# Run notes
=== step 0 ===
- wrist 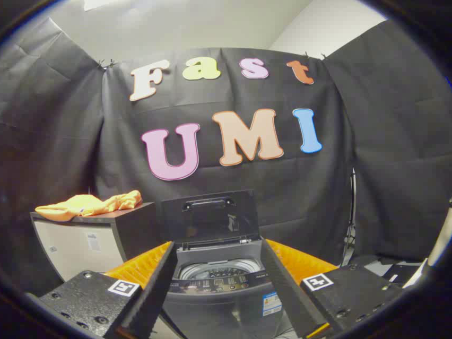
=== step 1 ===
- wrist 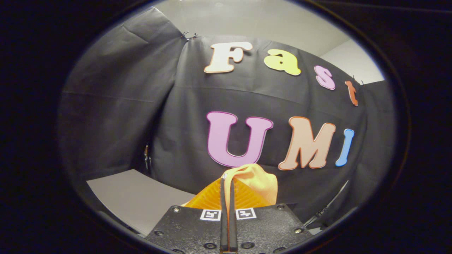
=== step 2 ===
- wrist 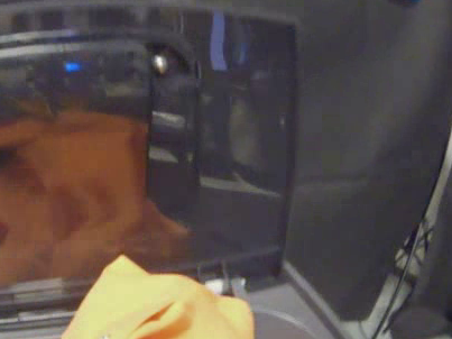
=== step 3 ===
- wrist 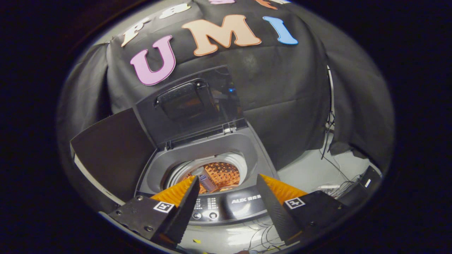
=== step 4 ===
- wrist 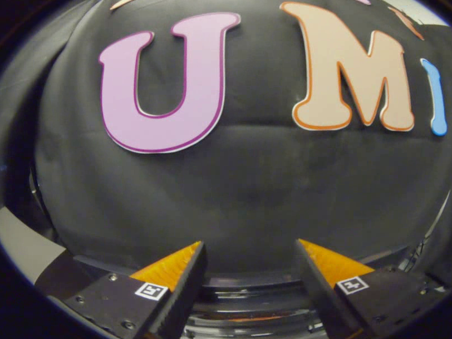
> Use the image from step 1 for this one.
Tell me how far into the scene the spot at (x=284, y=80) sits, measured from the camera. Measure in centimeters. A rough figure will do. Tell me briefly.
49 cm.
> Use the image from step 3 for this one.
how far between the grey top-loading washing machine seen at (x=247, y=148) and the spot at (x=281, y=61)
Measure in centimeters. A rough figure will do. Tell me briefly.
54 cm
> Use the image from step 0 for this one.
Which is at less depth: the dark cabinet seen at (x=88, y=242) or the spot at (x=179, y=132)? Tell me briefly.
Going with the dark cabinet seen at (x=88, y=242).
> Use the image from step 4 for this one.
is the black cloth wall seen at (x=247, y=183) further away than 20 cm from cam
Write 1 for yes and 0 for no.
1
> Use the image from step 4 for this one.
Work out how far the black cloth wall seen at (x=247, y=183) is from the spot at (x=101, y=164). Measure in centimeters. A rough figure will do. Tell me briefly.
Just about 30 cm.
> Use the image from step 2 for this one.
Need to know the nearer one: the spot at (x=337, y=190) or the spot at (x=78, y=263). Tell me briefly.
The spot at (x=78, y=263), it seems.
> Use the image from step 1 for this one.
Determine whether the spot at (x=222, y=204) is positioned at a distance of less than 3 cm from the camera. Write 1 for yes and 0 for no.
0
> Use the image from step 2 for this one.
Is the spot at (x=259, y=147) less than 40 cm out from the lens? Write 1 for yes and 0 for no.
1
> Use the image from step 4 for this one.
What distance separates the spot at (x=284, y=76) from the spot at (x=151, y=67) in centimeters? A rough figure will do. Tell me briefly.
Roughly 23 cm in a straight line.
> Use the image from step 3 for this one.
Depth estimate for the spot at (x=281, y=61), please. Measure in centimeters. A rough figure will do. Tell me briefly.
Approximately 44 cm.
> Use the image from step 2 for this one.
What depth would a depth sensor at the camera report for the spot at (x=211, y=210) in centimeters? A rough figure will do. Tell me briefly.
About 25 cm from the camera.
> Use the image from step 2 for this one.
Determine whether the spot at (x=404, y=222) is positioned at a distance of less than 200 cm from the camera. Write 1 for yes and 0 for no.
1
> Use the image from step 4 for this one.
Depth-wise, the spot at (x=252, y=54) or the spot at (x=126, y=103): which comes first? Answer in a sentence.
The spot at (x=252, y=54) is closest.
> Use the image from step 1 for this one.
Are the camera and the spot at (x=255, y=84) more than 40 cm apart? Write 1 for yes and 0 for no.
1
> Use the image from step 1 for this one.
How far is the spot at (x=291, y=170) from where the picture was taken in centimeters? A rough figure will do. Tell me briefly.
Estimated at 48 cm.
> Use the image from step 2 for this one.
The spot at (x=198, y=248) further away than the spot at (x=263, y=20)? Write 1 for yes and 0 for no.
1
